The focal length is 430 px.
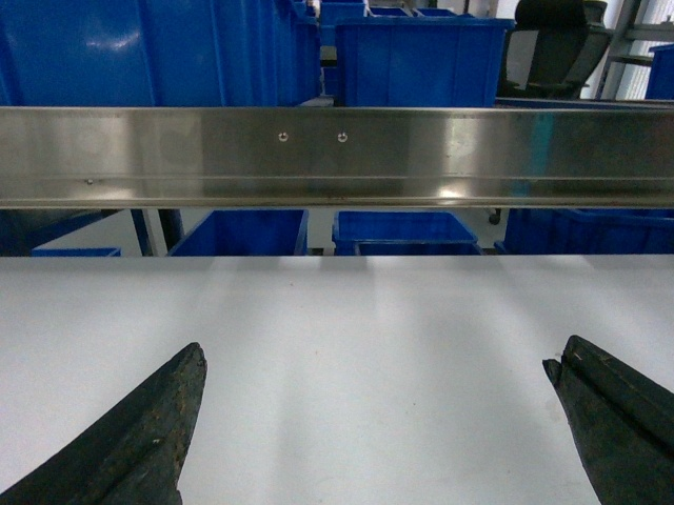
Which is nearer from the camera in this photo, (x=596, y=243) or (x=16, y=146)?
(x=16, y=146)

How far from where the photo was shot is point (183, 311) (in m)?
0.43

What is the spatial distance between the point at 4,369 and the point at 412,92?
0.79 m

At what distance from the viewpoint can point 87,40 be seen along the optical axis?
1.245 feet

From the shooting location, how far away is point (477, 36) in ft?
2.72

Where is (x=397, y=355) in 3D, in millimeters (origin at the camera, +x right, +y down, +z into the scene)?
(43, 81, 379)

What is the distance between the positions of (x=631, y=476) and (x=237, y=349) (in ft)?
1.11

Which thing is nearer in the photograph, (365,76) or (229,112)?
(229,112)

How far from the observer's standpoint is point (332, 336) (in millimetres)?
399

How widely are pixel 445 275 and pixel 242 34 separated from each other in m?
0.32

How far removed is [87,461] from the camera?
0.07 meters

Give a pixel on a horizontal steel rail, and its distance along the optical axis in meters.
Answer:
[337,153], 0.420 meters

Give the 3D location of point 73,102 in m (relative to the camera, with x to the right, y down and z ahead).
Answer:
(-0.261, -0.153, 0.403)

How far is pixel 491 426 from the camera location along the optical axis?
0.31m

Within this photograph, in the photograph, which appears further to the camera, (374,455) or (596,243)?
(596,243)

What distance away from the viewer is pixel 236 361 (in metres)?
0.37

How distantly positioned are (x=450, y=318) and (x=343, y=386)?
0.14m

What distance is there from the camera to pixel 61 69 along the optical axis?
1.282 feet
